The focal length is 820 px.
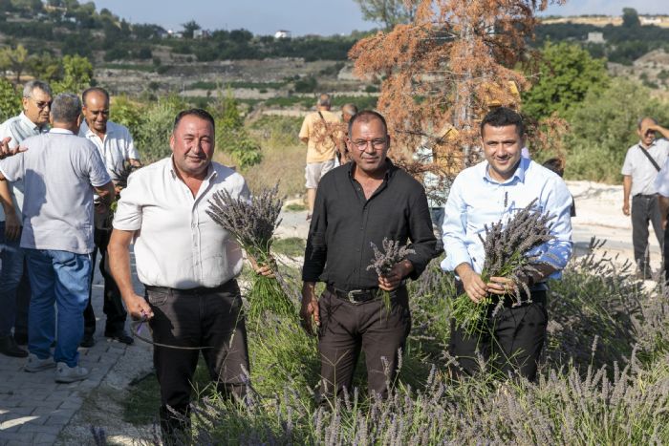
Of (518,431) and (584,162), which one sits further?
(584,162)

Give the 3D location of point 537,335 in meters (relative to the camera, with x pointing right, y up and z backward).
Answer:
(1.07, -0.59, -4.32)

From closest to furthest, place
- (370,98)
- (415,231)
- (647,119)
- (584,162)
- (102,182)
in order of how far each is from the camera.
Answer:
(415,231), (102,182), (647,119), (584,162), (370,98)

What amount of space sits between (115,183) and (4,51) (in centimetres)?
6957

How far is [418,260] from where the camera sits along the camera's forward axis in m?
4.21

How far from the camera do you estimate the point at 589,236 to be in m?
13.3

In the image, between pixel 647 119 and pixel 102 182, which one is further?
pixel 647 119

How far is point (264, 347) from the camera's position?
545 cm

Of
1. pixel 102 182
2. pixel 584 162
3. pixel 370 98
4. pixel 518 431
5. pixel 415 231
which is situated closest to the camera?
pixel 518 431

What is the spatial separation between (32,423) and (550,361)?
11.1 ft

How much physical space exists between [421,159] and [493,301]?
3382 mm

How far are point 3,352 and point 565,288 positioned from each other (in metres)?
4.59

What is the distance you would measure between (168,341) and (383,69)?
171 inches

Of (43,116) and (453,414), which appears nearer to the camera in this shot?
(453,414)

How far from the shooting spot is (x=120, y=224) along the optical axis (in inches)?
171

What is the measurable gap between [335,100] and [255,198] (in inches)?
2499

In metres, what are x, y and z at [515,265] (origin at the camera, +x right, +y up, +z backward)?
(0.90, -0.21, -4.09)

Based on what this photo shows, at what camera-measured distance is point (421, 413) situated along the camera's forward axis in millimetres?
3924

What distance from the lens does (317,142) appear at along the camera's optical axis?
7.89 meters

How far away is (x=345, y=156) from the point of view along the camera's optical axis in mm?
8492

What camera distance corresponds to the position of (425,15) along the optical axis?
7625 millimetres

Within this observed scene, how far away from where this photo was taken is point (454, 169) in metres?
7.66

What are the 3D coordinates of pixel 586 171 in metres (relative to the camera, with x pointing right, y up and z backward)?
(6.23, 1.28, -20.28)
